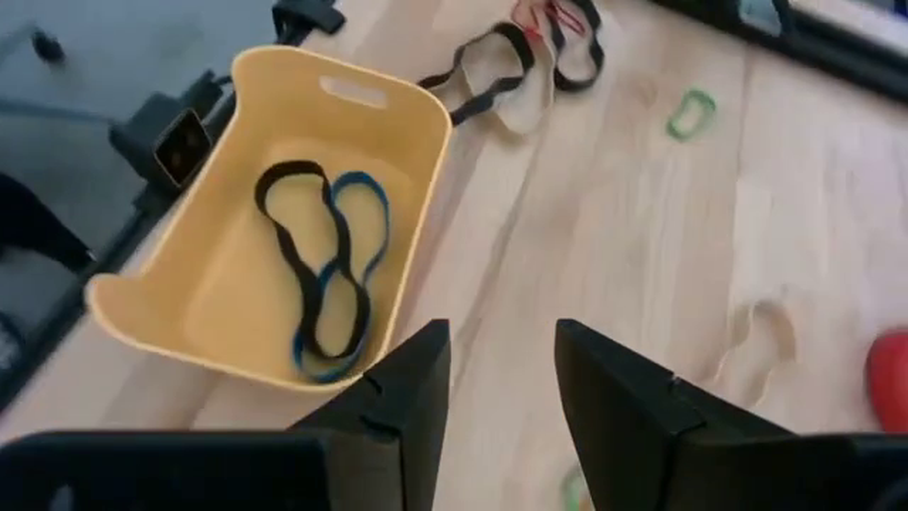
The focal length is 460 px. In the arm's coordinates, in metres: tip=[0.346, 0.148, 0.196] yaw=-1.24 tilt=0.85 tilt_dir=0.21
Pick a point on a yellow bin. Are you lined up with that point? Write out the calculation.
Yellow bin: pixel (213, 307)
Going straight down, the gripper lands at: (429, 436)
Offset right in the image ≈ -0.139 m
Offset up in the image ≈ 0.071 m
Image right, in the arm's axes = (cos(yaw), sin(yaw)) = (cos(-1.24), sin(-1.24)) = (0.325, -0.946)
Image up, in the arm's axes = (-sin(yaw), cos(yaw)) = (0.946, 0.325)
Move = offset right × image right + offset up × image up = -0.139 × (0.325, -0.946) + 0.071 × (0.946, 0.325) = (0.022, 0.155) m
New position = tip + move = (0.346, 0.148) + (0.022, 0.155) = (0.368, 0.303) m
Length of the move = √(0.022² + 0.155²) = 0.157 m
Lined up (within 0.02 m)? 0.157 ≥ 0.02, so no
